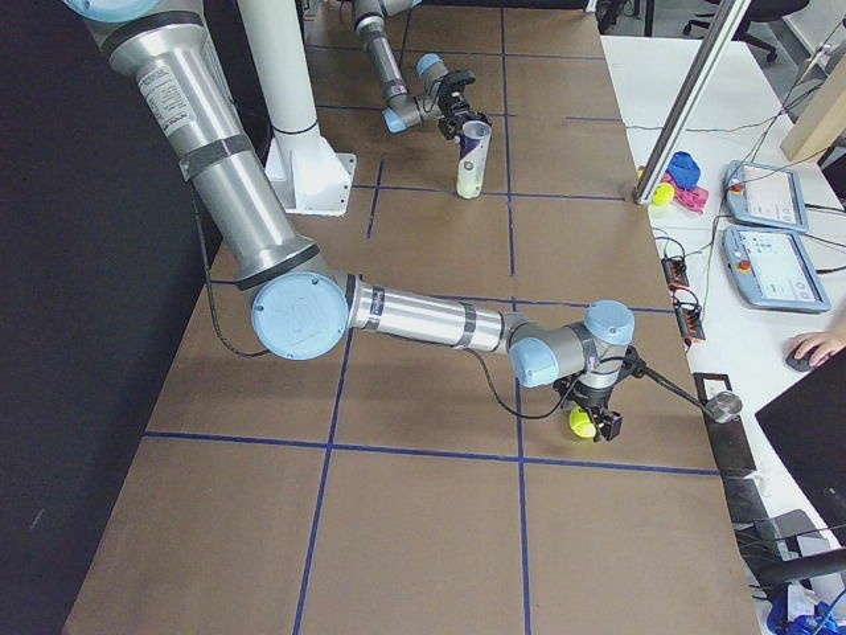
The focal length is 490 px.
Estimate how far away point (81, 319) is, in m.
0.938
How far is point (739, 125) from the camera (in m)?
1.853
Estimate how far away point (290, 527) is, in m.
0.934
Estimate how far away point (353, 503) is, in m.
0.961
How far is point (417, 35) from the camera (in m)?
2.030
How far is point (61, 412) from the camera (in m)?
0.914
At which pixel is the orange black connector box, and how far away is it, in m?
(674, 267), 1.379 m
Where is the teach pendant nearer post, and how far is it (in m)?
(772, 197), 1.846 m
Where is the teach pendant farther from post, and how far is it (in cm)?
(772, 270), 142.0 cm
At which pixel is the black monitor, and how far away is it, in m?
(809, 423), 0.877 m
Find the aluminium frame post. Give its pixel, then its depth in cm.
(721, 29), 102.9 cm
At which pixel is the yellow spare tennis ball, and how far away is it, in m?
(665, 195), 1.548 m
